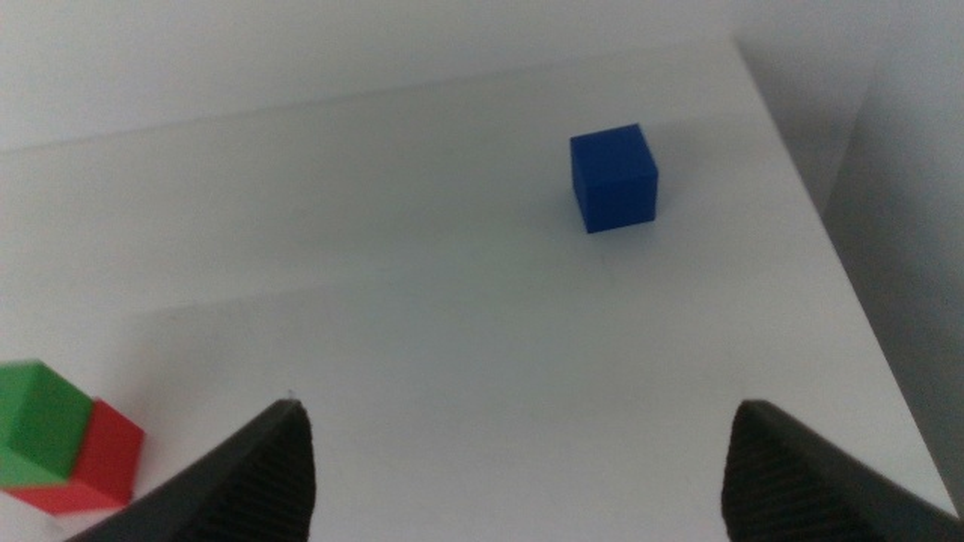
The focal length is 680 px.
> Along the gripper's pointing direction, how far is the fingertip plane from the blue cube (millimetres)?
358 millimeters.
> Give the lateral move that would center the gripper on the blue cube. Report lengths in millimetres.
82 millimeters to the right.
